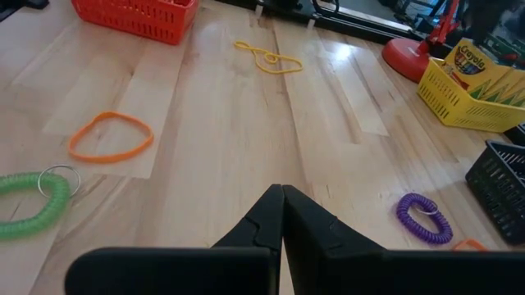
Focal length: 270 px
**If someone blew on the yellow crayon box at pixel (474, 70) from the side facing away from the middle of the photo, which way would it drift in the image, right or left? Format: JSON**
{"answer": "left"}

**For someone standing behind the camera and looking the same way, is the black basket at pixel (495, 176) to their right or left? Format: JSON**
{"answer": "right"}

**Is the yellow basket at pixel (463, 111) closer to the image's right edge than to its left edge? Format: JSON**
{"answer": "yes"}

